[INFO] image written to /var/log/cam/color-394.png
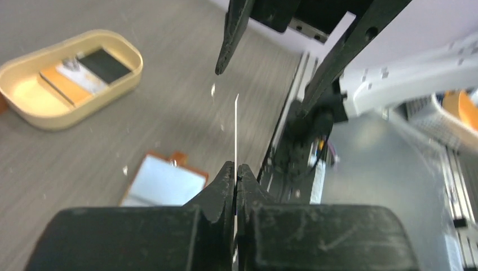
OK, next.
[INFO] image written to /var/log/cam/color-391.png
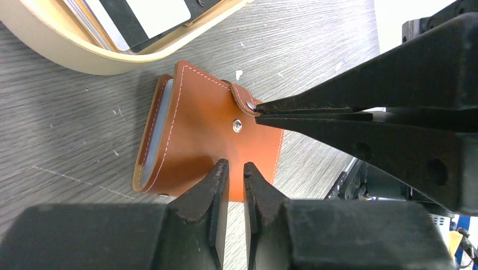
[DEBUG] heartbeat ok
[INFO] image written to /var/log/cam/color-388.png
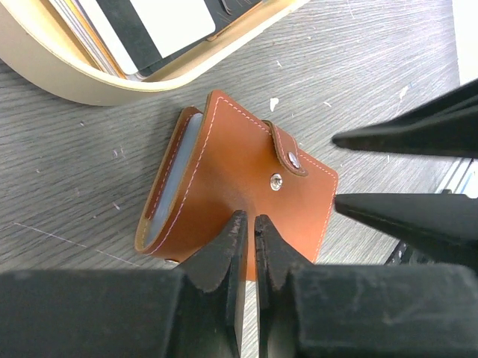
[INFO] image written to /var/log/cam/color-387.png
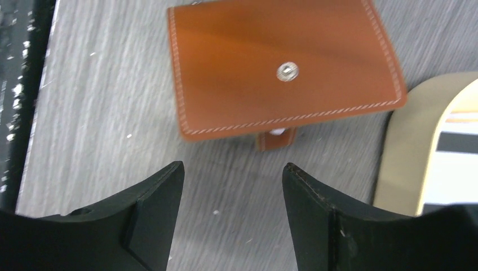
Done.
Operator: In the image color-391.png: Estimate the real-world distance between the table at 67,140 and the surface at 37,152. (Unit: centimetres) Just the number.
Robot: 1.2
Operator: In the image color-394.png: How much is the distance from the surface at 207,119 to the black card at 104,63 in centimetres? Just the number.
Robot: 19.7
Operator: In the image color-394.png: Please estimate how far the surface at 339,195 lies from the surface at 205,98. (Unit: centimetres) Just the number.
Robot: 33.5
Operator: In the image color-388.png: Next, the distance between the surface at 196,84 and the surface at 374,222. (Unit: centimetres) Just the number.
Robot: 10.8
